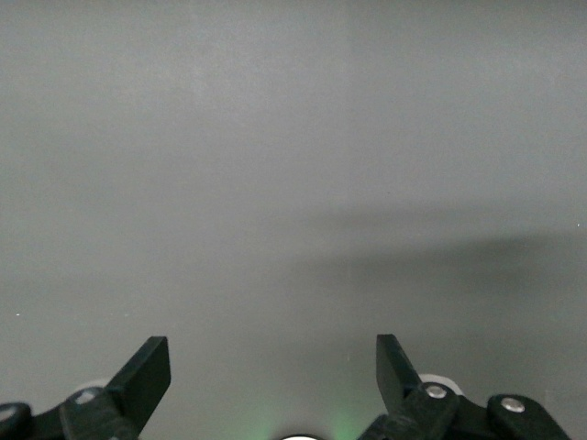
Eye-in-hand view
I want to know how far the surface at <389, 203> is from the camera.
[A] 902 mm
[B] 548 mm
B
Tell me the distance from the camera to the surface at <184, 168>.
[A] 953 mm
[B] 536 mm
B
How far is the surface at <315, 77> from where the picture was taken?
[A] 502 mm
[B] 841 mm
A
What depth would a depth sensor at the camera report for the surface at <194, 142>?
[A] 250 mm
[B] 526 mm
B
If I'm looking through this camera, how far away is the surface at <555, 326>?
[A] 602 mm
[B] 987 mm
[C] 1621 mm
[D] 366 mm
A
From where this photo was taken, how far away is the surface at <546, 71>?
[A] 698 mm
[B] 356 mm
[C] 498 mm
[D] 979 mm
C
